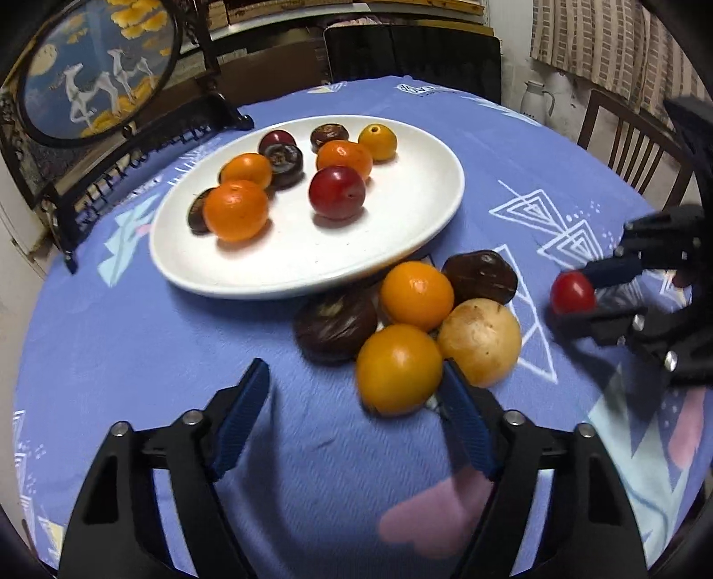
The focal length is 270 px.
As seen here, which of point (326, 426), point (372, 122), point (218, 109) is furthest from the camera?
point (218, 109)

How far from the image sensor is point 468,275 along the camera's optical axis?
0.123 m

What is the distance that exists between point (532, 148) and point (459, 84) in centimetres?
153.7

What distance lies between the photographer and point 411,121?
1.045ft

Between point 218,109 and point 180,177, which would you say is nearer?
point 180,177

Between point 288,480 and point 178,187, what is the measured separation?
26.0 cm

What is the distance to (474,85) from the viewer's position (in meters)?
1.154

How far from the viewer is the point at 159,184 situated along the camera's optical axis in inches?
12.51

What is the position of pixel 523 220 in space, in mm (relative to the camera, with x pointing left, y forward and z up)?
(-139, 186, 59)

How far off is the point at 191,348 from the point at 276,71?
1.186 m

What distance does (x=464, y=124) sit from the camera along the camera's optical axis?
0.306 metres

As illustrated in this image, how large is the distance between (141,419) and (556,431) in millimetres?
210

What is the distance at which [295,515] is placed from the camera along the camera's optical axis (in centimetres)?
9.0

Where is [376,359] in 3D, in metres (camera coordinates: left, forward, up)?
(-0.009, 0.104, -0.026)

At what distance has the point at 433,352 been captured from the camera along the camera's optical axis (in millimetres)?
106

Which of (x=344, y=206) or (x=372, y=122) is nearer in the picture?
(x=344, y=206)

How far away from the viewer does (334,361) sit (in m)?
0.136

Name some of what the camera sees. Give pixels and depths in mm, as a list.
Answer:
- plate (401, 249): 129 mm
- dark fruit (197, 217): 190 mm
